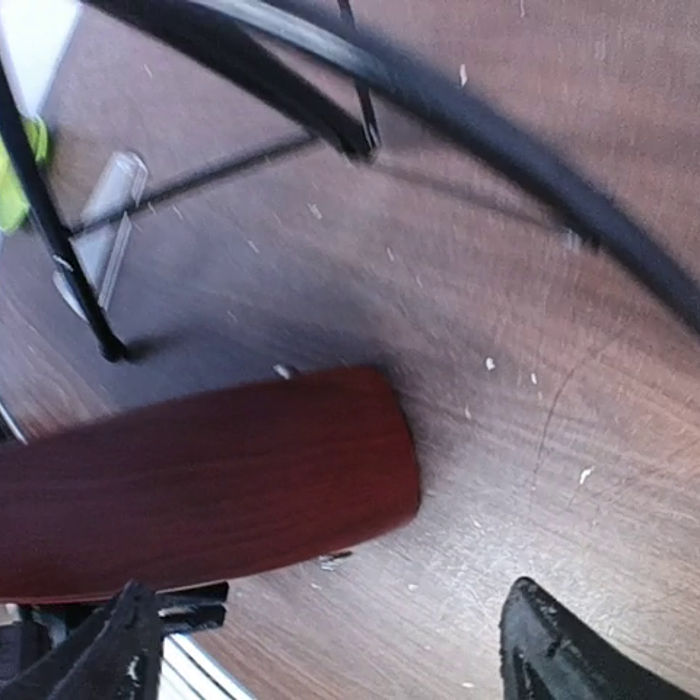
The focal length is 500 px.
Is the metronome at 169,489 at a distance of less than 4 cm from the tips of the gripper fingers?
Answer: nope
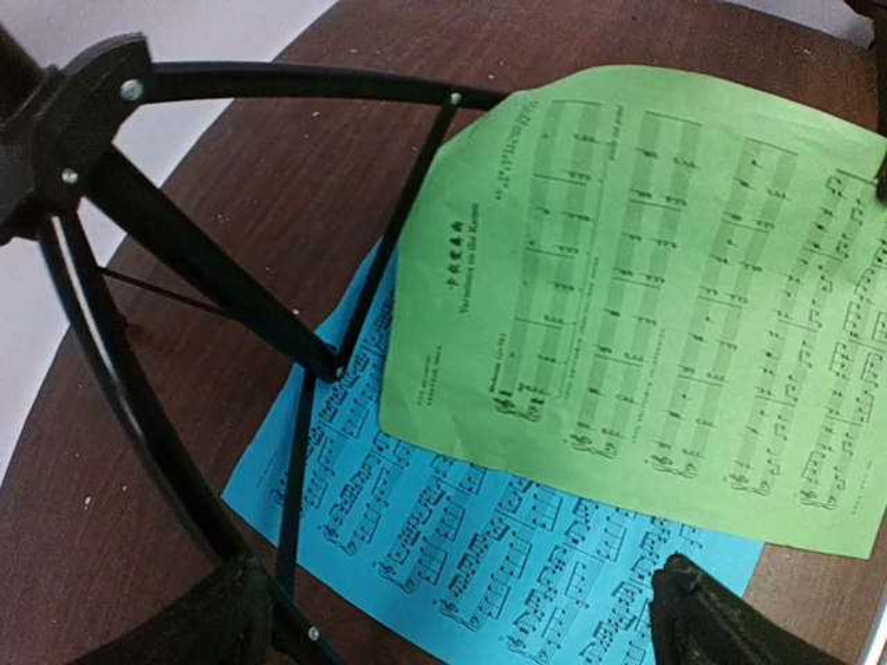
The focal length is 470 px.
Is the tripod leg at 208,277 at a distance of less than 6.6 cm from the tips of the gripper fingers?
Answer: nope
